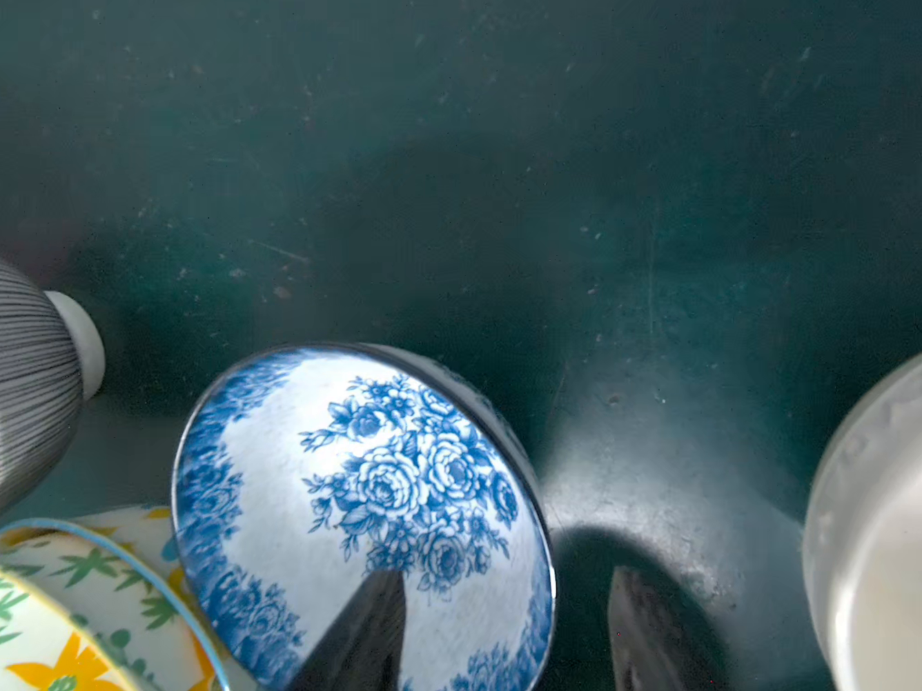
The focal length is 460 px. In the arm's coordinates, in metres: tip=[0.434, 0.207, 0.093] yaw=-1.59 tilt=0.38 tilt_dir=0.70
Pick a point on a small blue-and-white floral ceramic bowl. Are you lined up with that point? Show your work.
Small blue-and-white floral ceramic bowl: at (365, 504)
Where the gripper would land: (542, 450)
Error right in the picture ≈ -0.063 m
Error up in the picture ≈ -0.020 m
Picture right, in the arm's axes = (cos(yaw), sin(yaw)) = (cos(-1.59), sin(-1.59)) = (-0.019, -1.000)
Picture up, in the arm's axes = (-sin(yaw), cos(yaw)) = (1.000, -0.019)
Move = error right × picture right + error up × picture up = -0.063 × (-0.019, -1.000) + (-0.020) × (1.000, -0.019) = (-0.019, 0.063) m
Goal = tip + move = (0.434, 0.207) + (-0.019, 0.063) = (0.415, 0.270) m
Distance to move = √((-0.019)² + 0.063²) = 0.066 m
Lined up (within 0.02 m)? 0.066 ≥ 0.02, so no
